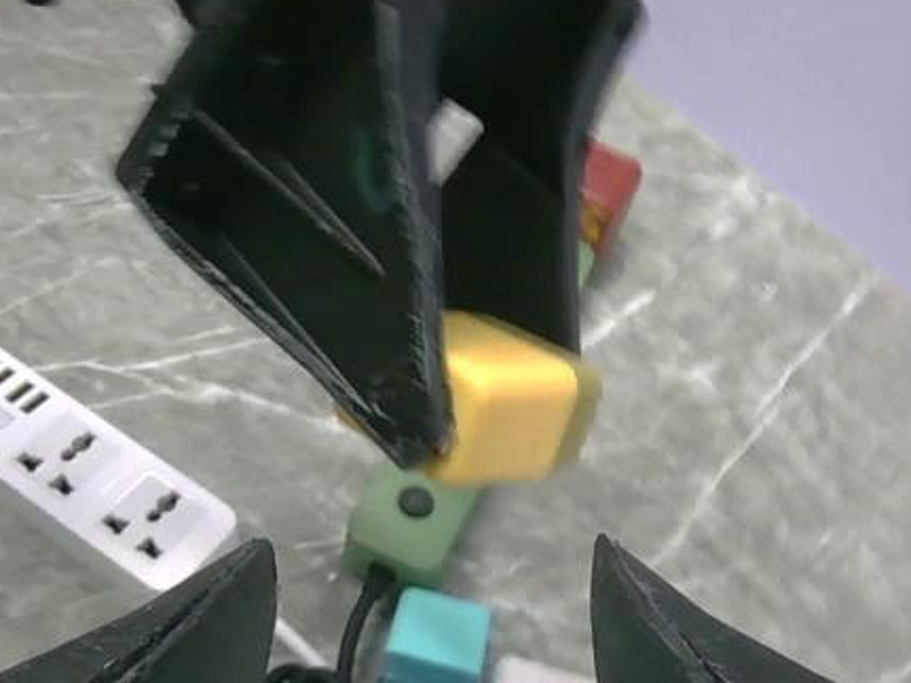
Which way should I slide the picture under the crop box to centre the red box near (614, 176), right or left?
left
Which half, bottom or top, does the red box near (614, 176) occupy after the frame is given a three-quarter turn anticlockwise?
bottom
